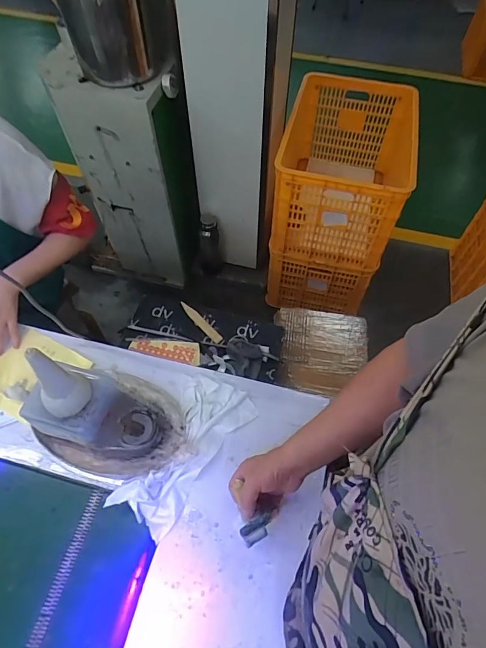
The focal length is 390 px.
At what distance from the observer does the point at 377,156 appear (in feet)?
5.754

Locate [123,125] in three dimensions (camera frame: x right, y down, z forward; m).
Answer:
(-0.379, -0.630, 1.231)

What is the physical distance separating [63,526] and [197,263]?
1334 mm

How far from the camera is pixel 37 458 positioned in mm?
710

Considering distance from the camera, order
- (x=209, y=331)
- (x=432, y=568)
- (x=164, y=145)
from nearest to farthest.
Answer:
(x=432, y=568)
(x=209, y=331)
(x=164, y=145)

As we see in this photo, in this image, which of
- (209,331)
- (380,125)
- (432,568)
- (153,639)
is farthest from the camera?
(380,125)

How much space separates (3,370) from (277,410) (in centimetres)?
55.1

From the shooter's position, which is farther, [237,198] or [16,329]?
[237,198]

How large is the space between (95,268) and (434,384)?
2026 millimetres

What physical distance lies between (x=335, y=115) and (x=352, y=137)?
0.497 ft

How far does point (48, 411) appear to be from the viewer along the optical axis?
622 mm

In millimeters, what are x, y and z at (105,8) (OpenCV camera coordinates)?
(-370, -850, 1035)

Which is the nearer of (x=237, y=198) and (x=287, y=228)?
(x=287, y=228)

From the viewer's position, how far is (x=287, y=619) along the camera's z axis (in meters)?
0.562

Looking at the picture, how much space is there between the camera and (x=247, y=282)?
1.932 meters

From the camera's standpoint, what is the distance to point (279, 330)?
985mm

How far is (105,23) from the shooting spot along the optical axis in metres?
1.073

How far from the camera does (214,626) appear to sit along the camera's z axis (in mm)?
594

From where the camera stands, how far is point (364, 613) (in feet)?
0.922

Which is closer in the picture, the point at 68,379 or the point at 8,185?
the point at 68,379

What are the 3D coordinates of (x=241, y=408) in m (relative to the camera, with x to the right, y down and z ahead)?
(-0.003, 0.161, 0.758)

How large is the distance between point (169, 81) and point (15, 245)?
2.390ft

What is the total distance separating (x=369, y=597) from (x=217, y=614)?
41.8 cm
